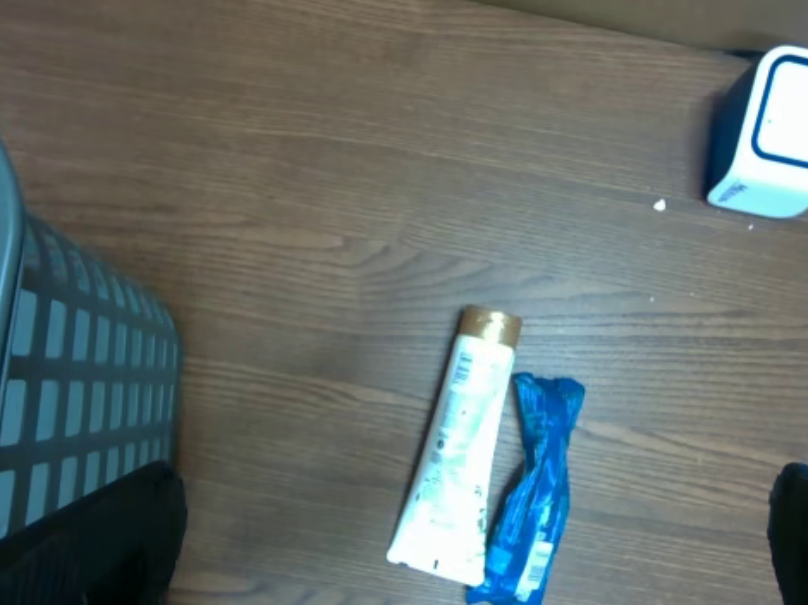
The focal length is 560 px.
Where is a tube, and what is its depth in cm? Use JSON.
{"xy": [437, 545], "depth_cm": 43.3}
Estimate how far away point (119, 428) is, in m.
0.319
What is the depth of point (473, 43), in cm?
52.9
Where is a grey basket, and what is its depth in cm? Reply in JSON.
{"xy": [47, 339], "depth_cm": 24.1}
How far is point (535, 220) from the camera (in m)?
0.504
